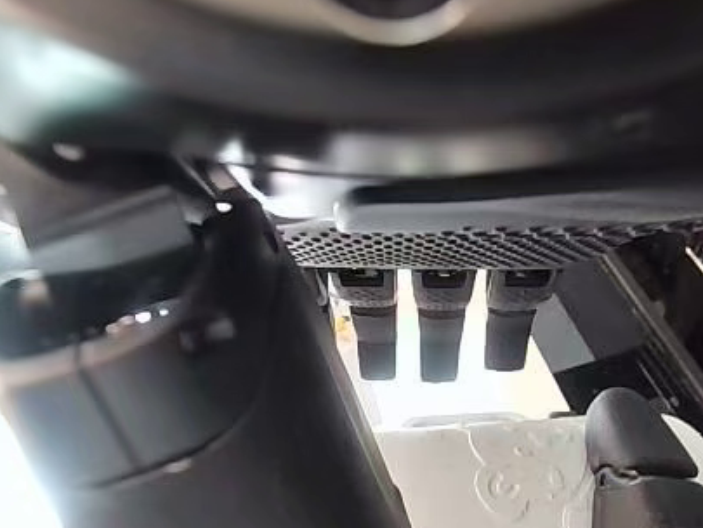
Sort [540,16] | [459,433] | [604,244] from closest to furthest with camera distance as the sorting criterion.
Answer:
[540,16], [604,244], [459,433]

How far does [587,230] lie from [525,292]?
77 millimetres

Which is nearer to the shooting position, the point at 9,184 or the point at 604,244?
the point at 9,184

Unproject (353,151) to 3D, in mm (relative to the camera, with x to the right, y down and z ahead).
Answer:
(0, -11, 53)

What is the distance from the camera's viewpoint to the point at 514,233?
0.245 ft

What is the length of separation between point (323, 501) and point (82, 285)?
0.118 feet

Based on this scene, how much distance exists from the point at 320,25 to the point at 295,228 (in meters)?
0.044

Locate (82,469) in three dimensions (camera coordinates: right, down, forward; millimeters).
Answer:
(-28, 22, 55)

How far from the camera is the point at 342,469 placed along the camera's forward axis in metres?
0.065

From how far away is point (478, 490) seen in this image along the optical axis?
0.110 meters

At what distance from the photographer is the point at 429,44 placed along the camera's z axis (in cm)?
4.7

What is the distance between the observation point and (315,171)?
0.055m

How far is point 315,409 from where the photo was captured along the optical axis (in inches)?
2.48

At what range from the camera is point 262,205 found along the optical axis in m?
0.063

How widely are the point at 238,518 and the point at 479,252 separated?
0.185ft

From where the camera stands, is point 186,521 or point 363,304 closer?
point 186,521

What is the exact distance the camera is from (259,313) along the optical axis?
0.197 ft

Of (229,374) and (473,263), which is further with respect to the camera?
(473,263)

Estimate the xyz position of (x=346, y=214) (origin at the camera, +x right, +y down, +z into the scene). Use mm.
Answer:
(-1, -5, 62)

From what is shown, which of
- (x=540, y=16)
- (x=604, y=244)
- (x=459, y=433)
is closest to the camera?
(x=540, y=16)

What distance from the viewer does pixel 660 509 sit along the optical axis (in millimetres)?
102

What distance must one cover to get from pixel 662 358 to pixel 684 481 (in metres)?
0.335

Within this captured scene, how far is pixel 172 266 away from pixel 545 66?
0.132ft
